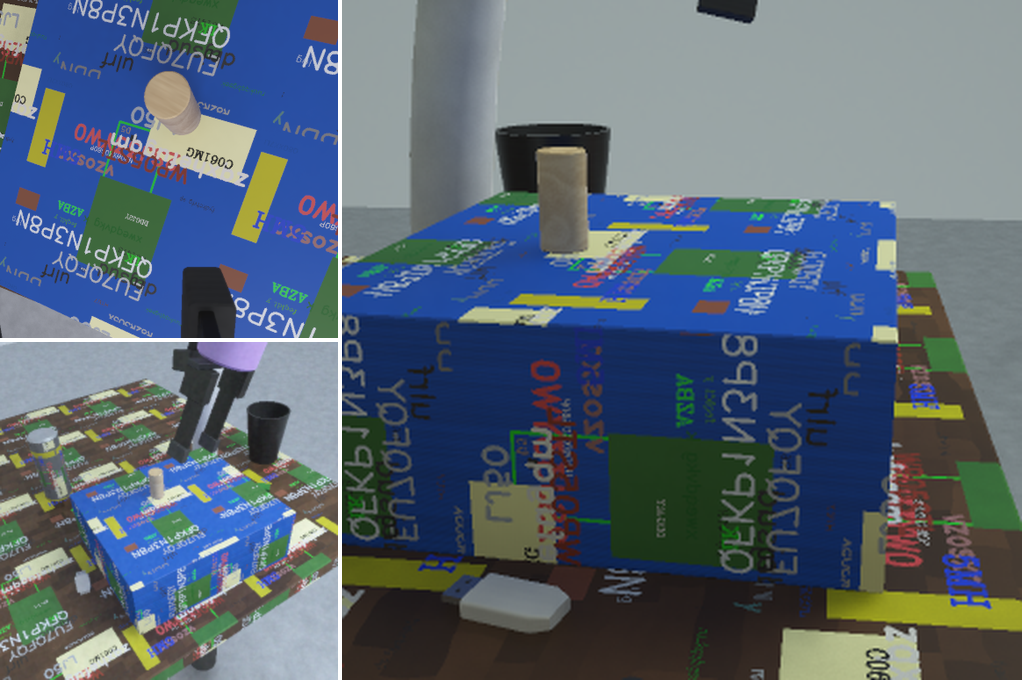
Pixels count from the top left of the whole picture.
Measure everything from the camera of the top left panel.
Q1. In tool terms, how much left/right and up/down until the tool tip points at the cylinder seen at (172, 103)?
A1. Right by 1.0 inches, then up by 2.2 inches

Q2. how far forward along the tool axis is the cylinder seen at (172, 103) relative to the finger tips
A2. 2.8 inches

